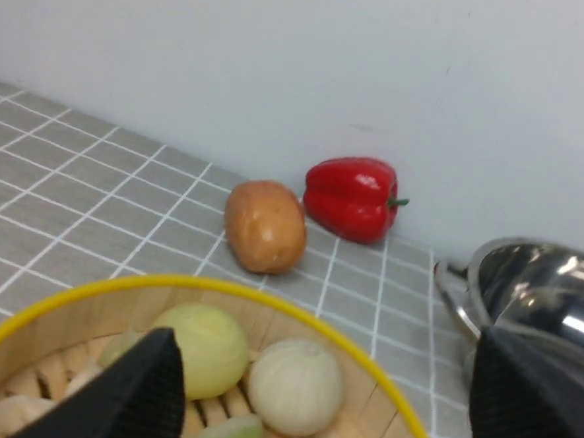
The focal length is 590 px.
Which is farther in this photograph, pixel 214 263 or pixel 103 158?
pixel 103 158

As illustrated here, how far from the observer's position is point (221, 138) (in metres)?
0.58

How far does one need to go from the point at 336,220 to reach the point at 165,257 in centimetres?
16.6

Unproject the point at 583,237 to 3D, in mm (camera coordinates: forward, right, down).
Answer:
(557, 276, 17)

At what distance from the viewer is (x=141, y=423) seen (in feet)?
0.30

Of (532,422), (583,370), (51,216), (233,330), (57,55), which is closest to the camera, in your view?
(532,422)

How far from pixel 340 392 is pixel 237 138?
0.33m

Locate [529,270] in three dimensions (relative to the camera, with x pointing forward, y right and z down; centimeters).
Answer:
(49.1, 19.8, 4.3)

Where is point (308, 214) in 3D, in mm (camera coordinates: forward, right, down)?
(558, 16, -5)

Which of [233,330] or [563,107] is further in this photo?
[563,107]

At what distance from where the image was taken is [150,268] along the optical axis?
1.379ft

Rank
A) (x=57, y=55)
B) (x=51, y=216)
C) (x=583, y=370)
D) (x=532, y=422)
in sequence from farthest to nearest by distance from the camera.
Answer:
(x=57, y=55), (x=583, y=370), (x=51, y=216), (x=532, y=422)

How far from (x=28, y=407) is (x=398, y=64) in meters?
0.38

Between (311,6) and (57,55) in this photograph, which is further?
(57,55)

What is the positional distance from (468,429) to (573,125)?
276 mm

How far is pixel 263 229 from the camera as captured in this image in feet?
1.41

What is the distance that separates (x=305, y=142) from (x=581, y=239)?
0.910 feet

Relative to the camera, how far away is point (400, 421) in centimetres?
30.0

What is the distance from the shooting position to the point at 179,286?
32.1 cm

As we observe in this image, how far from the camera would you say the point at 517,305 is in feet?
1.60

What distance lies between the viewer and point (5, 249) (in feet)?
1.27

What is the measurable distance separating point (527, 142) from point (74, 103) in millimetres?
424

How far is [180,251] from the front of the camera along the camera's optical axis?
1.469ft
